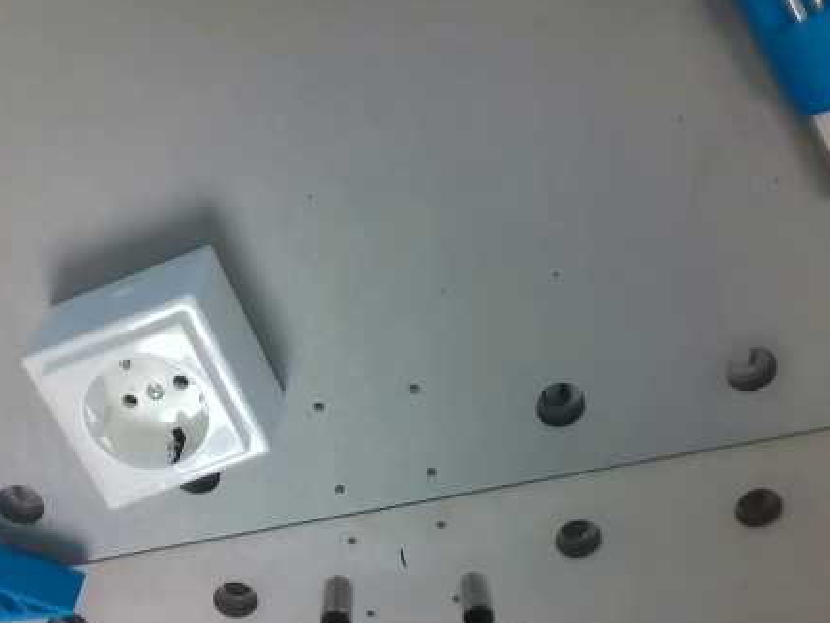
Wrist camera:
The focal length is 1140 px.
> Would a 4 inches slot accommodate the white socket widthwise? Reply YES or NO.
YES
